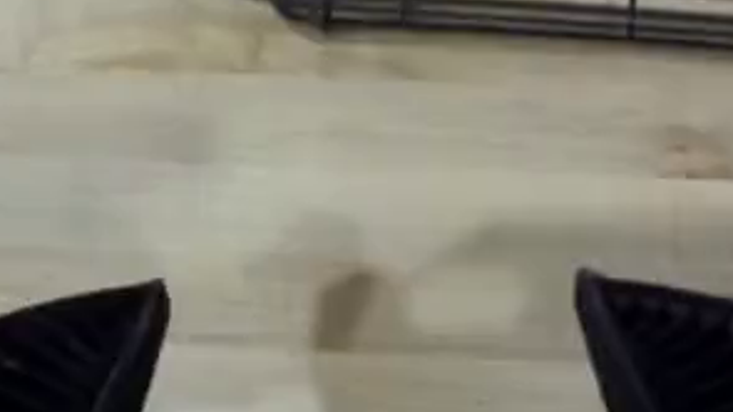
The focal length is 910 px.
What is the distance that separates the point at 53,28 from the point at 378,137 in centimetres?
17.8

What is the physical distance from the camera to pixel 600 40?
0.454m

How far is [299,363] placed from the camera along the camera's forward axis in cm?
44.4

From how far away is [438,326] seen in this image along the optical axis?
443 millimetres

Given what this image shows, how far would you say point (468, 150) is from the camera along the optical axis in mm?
451

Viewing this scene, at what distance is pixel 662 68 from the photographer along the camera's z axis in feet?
1.481

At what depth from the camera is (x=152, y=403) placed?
445 millimetres

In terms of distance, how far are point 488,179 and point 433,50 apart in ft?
0.232

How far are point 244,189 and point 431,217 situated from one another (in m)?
0.094

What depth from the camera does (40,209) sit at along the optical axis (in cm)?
45.9

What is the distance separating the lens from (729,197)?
444mm

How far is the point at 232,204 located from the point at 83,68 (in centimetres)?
10.6

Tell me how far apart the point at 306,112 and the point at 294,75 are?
0.020m

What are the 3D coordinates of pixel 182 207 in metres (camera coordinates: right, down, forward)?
(-0.092, 0.001, 0.455)

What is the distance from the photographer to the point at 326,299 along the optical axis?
447 mm

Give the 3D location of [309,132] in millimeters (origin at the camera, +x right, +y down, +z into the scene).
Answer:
(-29, -37, 456)

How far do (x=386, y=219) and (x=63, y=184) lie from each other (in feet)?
0.540

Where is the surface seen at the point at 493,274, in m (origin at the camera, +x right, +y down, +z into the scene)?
(0.062, 0.033, 0.444)
